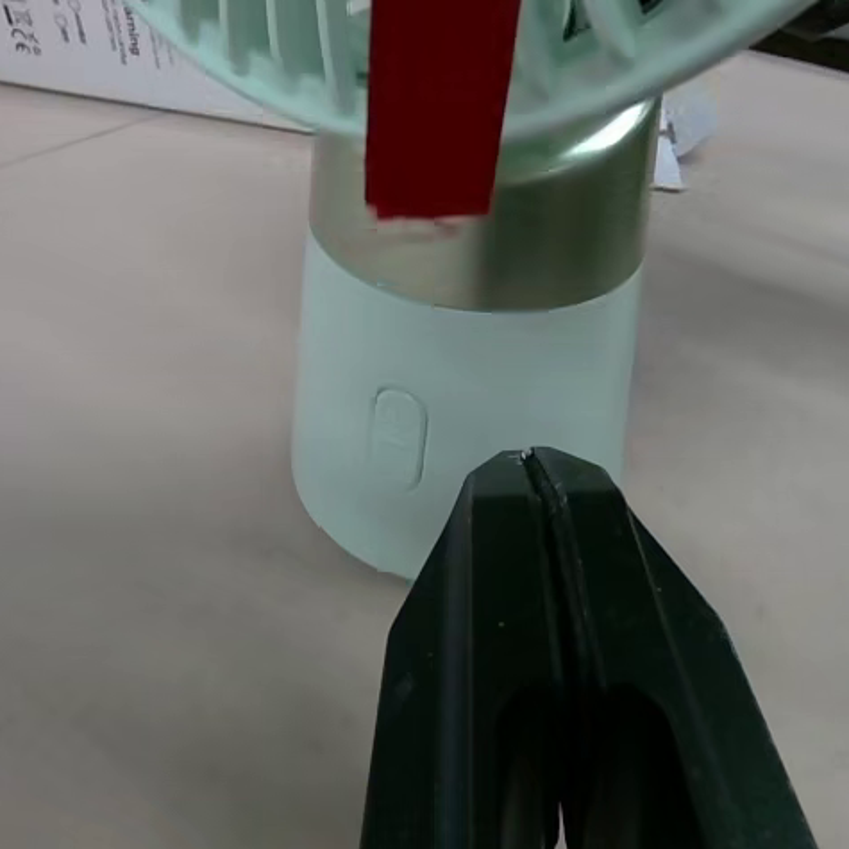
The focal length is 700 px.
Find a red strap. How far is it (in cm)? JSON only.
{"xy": [438, 52], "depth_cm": 5.6}
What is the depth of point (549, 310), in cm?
11.6
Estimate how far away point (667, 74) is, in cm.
6.6
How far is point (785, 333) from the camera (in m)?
0.243
